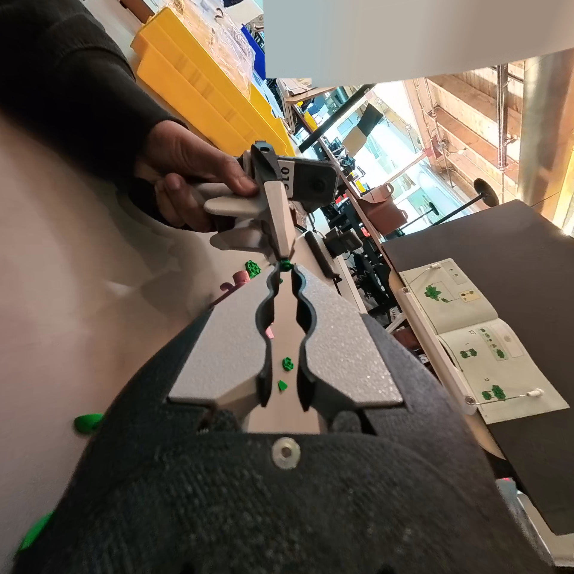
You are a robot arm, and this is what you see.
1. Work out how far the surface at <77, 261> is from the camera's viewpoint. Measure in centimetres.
17.0 centimetres
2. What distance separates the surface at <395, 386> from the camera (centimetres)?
6.8 centimetres
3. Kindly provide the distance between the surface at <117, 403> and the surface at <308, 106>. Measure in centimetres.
564.4 centimetres
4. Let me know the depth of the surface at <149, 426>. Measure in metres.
0.058 metres
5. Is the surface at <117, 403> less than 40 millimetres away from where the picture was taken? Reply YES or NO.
NO
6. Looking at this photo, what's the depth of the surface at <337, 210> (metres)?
2.900 metres
